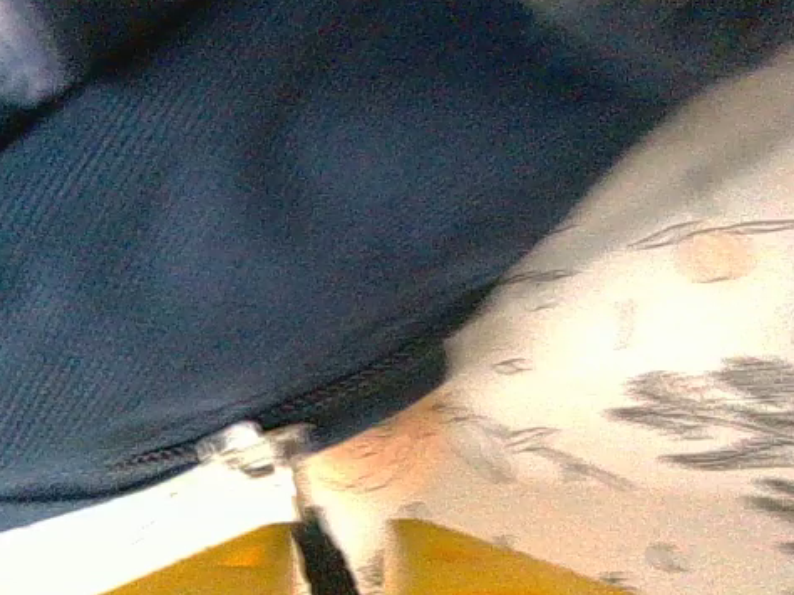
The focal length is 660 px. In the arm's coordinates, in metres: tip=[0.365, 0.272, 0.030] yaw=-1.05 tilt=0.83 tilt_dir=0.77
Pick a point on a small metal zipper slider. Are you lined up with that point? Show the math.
Small metal zipper slider: at (245, 444)
Spot straight below the gripper: (368, 551)
Gap right in the image ≈ -0.017 m
Gap up in the image ≈ 0.017 m
Image right, in the arm's axes = (cos(yaw), sin(yaw)) = (cos(-1.05), sin(-1.05)) = (0.498, -0.867)
Image up, in the arm's axes = (-sin(yaw), cos(yaw)) = (0.867, 0.498)
Move = gap right × image right + gap up × image up = -0.017 × (0.498, -0.867) + 0.017 × (0.867, 0.498) = (0.006, 0.023) m
Goal = tip + move = (0.365, 0.272) + (0.006, 0.023) = (0.371, 0.295) m
Length of the move = √(0.006² + 0.023²) = 0.024 m
Lined up (within 0.02 m)? 0.024 ≥ 0.02, so no
